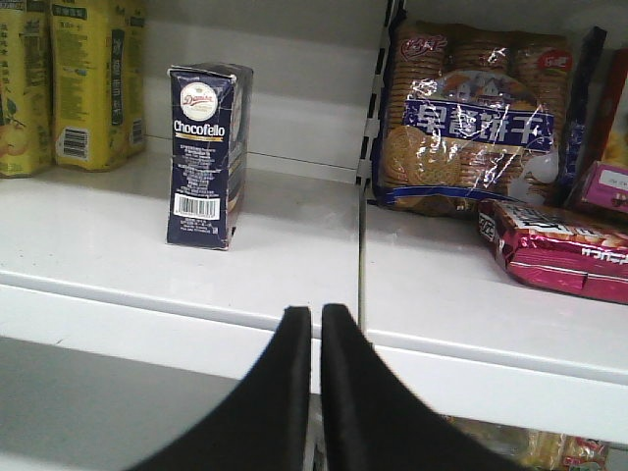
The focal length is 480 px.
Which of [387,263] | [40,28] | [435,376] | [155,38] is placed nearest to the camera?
[435,376]

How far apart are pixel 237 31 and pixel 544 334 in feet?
1.457

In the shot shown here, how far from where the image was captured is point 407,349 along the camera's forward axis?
253 mm

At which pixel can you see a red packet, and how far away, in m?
[555,250], 0.323 m

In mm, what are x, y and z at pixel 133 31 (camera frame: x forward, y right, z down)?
(514, -189, -199)

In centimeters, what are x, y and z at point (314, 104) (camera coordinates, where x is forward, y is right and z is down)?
(56.6, 0.2, -13.5)

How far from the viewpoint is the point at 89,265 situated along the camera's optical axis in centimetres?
29.9

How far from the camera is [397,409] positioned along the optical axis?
72 millimetres

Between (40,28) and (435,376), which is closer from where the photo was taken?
(435,376)

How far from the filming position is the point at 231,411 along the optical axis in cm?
7.2

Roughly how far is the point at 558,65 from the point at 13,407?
70.8cm

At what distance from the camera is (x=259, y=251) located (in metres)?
0.353

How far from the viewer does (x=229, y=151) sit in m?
0.322

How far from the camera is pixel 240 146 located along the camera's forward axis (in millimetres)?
381

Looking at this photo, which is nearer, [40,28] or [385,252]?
[385,252]

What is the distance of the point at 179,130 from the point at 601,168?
0.326 m

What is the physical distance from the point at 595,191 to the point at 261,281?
0.276 metres

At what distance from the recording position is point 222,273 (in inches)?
12.31
